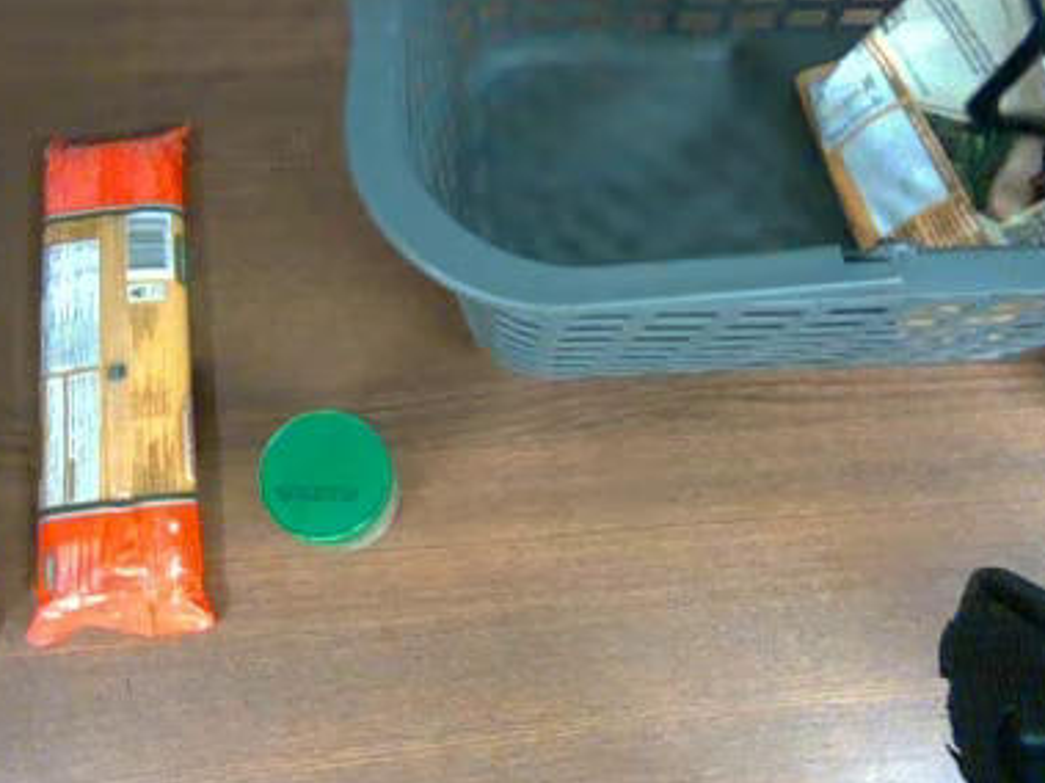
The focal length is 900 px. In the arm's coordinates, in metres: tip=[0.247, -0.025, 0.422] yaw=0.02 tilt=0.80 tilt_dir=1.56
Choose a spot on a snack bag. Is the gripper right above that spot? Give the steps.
Snack bag: pixel (119, 536)
Spot straight below the gripper: (462, 636)
Error right in the image: about -0.188 m
Error up in the image: about 0.049 m
Image right, in the arm's axes = (cos(yaw), sin(yaw)) = (cos(0.02), sin(0.02)) = (1.000, 0.020)
Image up, in the arm's axes = (-sin(yaw), cos(yaw)) = (-0.020, 1.000)
Move = error right * image right + error up * image up = -0.188 * (1.000, 0.020) + 0.049 * (-0.020, 1.000) = (-0.189, 0.045) m
New position = tip + move = (0.247, -0.025) + (-0.189, 0.045) = (0.058, 0.020) m
Length of the move = sqrt((-0.189)^2 + 0.045^2) = 0.194 m
Lined up (within 0.02 m)? 0.194 >= 0.02, so no
